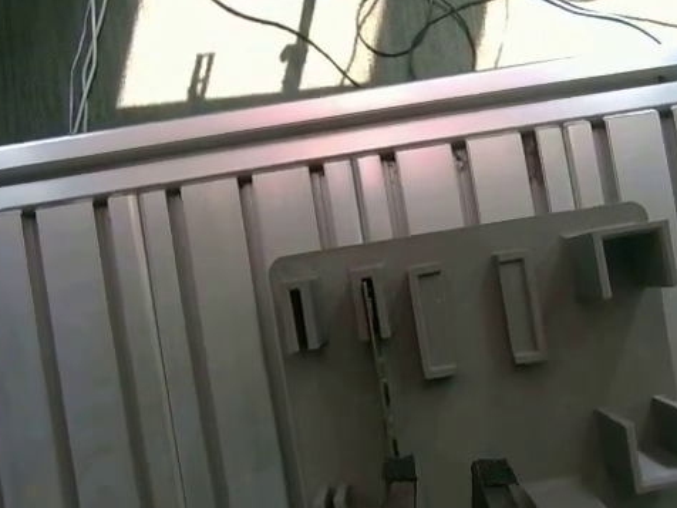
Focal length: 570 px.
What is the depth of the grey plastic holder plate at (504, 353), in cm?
30.6
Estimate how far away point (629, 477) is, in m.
0.269
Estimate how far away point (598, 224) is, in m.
0.304
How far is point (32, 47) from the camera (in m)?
1.143
